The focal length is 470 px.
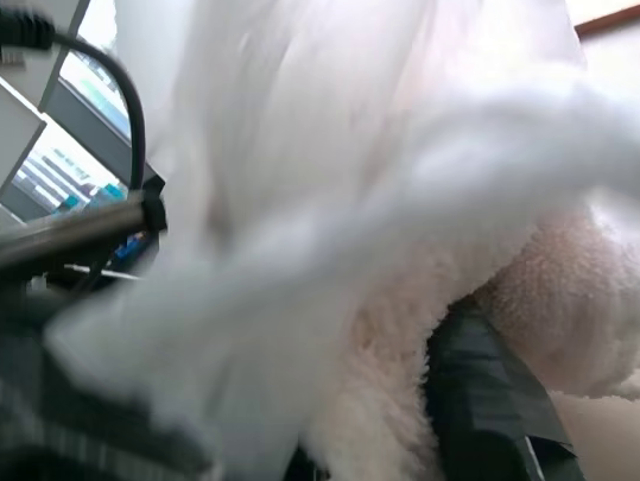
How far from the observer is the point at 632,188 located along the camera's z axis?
0.287ft

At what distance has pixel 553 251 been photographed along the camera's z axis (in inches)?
3.45

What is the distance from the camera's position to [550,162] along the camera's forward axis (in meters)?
0.077

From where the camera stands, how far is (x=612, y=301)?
88 mm

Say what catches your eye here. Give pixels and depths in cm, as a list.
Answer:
- fluffy white towel [551,296]: 8.7 cm

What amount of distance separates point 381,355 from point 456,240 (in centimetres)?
2.2

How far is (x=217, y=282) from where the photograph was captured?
75mm

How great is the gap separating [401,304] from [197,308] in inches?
1.24

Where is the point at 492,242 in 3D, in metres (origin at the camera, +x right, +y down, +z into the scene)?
(0.028, 0.000, 0.077)

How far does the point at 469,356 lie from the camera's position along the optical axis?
6.2 centimetres

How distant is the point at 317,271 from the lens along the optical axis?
6.9cm

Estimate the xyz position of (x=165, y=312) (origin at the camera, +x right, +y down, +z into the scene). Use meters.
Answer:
(-0.024, 0.011, 0.075)

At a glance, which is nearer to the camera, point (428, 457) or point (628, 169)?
point (428, 457)

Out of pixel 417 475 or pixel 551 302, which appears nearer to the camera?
pixel 417 475

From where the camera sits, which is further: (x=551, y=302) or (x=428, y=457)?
(x=551, y=302)

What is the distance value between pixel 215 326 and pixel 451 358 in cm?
3.5

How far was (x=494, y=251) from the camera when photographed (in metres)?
0.078

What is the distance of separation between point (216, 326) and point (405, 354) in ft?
0.095
